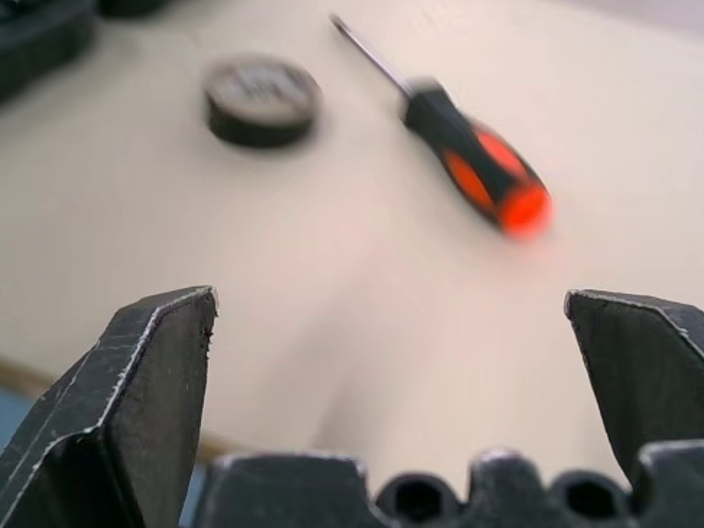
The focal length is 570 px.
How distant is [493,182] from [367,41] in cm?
13.3

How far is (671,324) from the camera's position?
74mm

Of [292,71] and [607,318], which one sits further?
[292,71]

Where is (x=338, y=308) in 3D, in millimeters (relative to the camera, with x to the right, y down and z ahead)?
(-4, 14, 187)

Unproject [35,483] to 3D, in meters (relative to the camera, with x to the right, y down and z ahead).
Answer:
(-0.030, 0.021, 0.053)

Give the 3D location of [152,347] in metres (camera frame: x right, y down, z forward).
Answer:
(-0.025, 0.010, 0.071)

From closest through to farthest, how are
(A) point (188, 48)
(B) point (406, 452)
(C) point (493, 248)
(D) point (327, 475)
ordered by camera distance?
(D) point (327, 475), (B) point (406, 452), (C) point (493, 248), (A) point (188, 48)

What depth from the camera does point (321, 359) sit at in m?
0.173

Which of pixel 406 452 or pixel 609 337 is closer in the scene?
pixel 609 337

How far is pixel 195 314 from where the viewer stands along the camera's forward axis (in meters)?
0.092

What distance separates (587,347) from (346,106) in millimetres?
195

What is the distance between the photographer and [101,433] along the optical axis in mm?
58

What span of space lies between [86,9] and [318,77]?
10.9 cm

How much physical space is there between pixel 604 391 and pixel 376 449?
0.258 feet

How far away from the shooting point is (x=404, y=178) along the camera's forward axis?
0.240m

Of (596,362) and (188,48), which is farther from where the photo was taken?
(188,48)

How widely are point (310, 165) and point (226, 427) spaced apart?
11.9 centimetres

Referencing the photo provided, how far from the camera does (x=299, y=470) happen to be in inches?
2.10

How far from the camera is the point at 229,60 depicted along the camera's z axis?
28.0 centimetres

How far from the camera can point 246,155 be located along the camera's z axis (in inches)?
9.23

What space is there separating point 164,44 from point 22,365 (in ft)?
0.588

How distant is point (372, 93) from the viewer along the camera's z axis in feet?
0.915

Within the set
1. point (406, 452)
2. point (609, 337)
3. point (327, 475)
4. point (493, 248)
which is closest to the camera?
point (327, 475)
